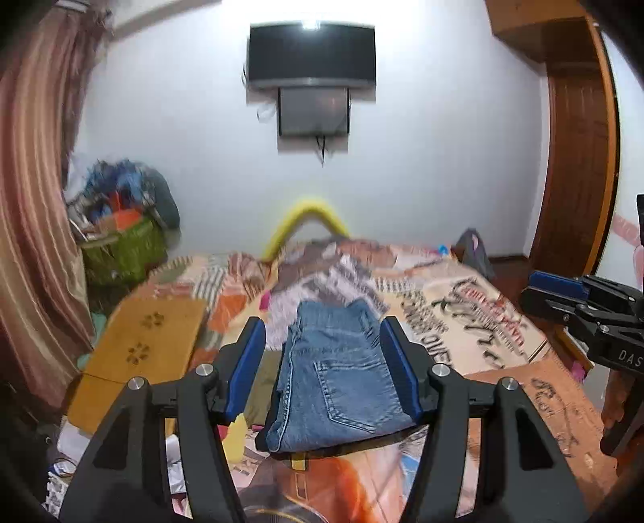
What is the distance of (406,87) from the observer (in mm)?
1204

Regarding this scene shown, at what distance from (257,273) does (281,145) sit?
0.819 metres

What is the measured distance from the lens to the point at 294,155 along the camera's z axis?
1.361 metres

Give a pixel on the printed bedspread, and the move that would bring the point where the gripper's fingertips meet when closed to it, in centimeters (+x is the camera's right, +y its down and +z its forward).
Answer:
(475, 322), offset (35.4, 10.8, 35.4)

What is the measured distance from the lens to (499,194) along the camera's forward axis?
159.3 cm

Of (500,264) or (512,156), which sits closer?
(512,156)

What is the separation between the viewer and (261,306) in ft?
2.194

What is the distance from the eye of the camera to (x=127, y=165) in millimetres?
1028

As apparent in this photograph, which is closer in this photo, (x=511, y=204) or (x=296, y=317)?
(x=296, y=317)

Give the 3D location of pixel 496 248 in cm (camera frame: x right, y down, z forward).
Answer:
(156.9, -11.2, 183.8)

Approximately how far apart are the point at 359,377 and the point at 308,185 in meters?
1.281

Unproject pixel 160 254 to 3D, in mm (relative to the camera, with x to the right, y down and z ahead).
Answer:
(-1054, -44, 1359)

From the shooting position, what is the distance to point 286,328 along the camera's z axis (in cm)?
57.4

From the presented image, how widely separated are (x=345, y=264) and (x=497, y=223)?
1762 millimetres

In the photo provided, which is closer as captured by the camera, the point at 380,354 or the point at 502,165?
the point at 380,354

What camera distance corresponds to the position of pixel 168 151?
121.7cm

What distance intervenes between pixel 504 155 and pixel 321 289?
1.883 metres

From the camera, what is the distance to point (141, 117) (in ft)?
3.517
